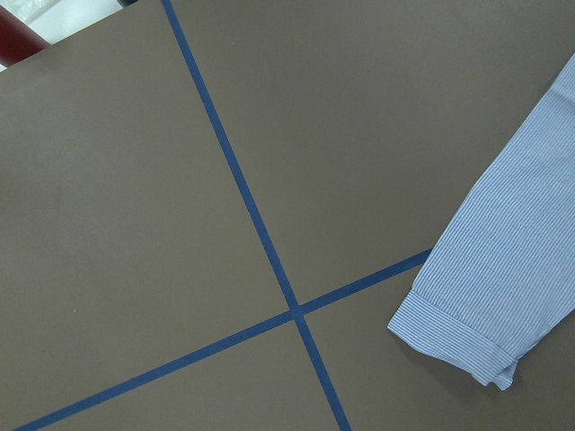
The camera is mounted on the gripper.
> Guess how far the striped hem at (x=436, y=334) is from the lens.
Around 384 mm.
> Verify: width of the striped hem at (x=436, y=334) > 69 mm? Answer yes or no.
No.
